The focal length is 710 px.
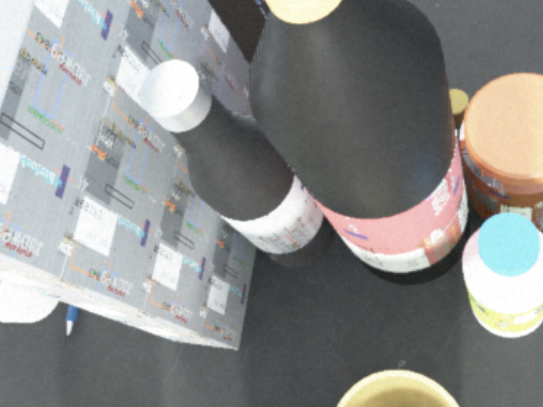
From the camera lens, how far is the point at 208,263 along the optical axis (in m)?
0.46

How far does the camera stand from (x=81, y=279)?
13.06 inches

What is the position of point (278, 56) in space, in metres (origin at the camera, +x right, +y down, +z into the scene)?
(0.003, -0.057, 0.270)

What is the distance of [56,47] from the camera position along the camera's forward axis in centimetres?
30.1

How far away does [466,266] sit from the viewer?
39.1 cm

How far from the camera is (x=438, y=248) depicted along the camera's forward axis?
0.44 metres

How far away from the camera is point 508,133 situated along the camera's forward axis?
0.41m

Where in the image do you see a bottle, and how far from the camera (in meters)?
(510, 274), 0.353 meters

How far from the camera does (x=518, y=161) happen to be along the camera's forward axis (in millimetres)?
399

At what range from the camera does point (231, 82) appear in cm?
48.0

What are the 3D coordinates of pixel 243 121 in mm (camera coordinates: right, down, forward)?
(-15, -45, 386)
